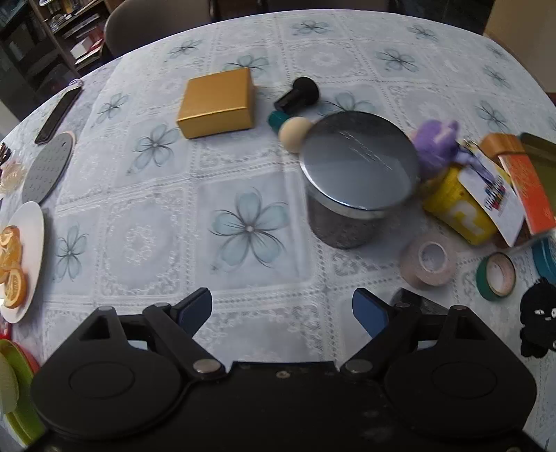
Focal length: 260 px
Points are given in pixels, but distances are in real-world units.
Straight-line distance, the spot at pixel (220, 49) to the spot at pixel (237, 435)?
Answer: 514 millimetres
Who is nearer to the camera, the spot at pixel (244, 91) or the spot at pixel (123, 84)?
Answer: The spot at pixel (244, 91)
What's the depth to the spot at pixel (237, 435)?
Answer: 39 millimetres
